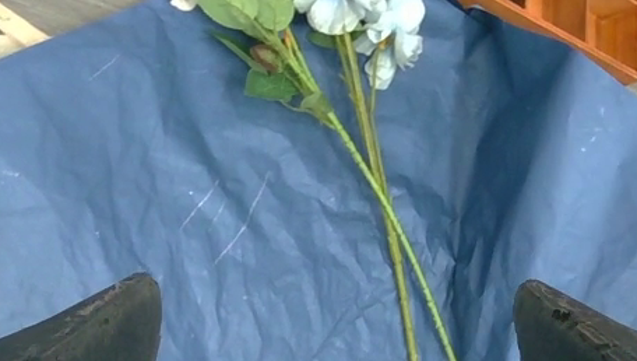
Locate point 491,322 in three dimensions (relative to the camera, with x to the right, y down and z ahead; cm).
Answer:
(13.5, 11.1, 46.2)

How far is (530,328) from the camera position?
5.09 inches

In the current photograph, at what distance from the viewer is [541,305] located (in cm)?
12.3

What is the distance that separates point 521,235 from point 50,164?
1.052ft

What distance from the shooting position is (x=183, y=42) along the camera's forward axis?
431mm

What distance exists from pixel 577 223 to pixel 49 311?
353 mm

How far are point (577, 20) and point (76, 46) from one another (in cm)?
47.7

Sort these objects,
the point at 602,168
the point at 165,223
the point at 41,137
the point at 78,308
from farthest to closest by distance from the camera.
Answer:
the point at 602,168, the point at 165,223, the point at 41,137, the point at 78,308

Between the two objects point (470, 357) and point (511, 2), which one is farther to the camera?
point (511, 2)

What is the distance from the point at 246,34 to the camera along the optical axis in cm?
43.7

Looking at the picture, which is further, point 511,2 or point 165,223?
point 511,2

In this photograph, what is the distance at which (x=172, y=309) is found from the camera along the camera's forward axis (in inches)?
14.96

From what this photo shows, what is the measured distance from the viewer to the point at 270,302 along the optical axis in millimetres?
424

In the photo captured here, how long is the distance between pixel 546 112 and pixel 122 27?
0.984 feet

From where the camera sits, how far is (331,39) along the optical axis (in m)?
0.476

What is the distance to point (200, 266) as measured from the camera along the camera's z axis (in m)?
0.399

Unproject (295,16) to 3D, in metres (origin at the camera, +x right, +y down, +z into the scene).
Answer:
(-0.017, -0.125, 0.469)

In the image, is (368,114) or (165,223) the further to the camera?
(368,114)

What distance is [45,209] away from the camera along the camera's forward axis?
0.340 m

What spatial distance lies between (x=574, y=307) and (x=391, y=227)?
1.168 ft

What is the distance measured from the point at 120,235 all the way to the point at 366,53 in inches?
9.72

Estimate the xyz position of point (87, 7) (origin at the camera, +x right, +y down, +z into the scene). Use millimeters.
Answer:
(-151, -112, 407)

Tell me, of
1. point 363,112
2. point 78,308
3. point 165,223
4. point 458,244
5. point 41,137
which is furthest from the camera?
point 458,244
